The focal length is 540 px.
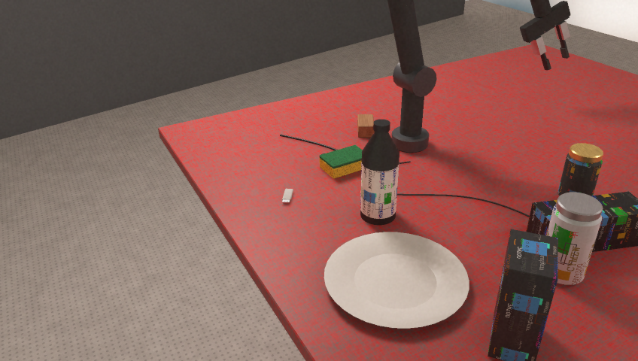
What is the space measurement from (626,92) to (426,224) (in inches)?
37.00

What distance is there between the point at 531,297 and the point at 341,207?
47.1 cm

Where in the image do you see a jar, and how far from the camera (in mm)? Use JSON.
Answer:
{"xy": [575, 234], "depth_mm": 823}

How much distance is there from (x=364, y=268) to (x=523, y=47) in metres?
1.37

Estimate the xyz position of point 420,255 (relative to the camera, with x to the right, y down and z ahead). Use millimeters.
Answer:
(178, 131, 943)

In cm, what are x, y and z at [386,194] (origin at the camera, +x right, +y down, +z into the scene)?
(12.5, 2.6, 100.0)

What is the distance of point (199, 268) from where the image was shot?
2393mm

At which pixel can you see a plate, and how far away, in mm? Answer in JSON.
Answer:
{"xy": [396, 280], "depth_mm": 894}

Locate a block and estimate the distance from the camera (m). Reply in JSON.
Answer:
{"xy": [365, 125], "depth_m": 1.341}

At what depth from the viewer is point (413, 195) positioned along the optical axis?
1119mm

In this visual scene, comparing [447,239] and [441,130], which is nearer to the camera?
[447,239]

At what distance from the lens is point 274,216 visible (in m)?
1.07

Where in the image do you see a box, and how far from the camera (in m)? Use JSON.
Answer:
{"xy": [524, 296], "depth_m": 0.687}

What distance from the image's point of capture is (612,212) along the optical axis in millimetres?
926

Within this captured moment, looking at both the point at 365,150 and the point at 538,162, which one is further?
the point at 538,162

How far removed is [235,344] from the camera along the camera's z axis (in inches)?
79.19

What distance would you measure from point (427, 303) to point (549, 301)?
20.9cm

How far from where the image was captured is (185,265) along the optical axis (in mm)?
2409

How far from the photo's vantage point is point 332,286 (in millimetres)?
870

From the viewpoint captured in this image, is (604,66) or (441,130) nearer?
(441,130)

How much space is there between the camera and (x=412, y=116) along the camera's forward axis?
1.25 meters
